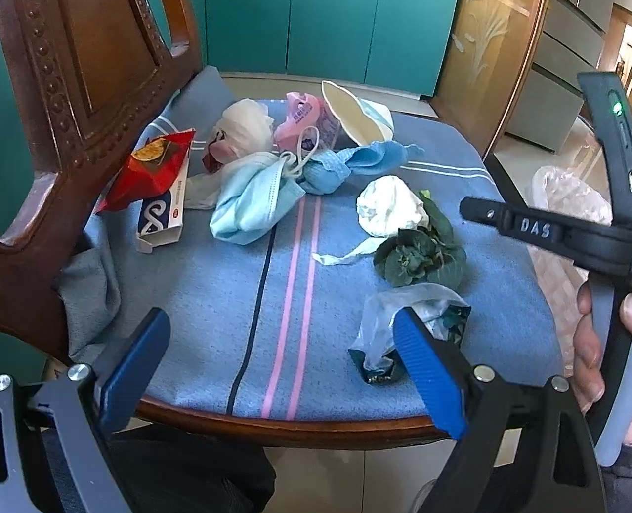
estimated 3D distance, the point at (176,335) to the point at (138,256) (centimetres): 7.8
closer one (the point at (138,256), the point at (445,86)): point at (138,256)
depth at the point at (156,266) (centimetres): 21.1
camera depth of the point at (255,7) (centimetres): 105.8
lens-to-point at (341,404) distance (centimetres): 16.3
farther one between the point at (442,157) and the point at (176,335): point at (442,157)
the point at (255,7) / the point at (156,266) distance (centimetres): 146.2
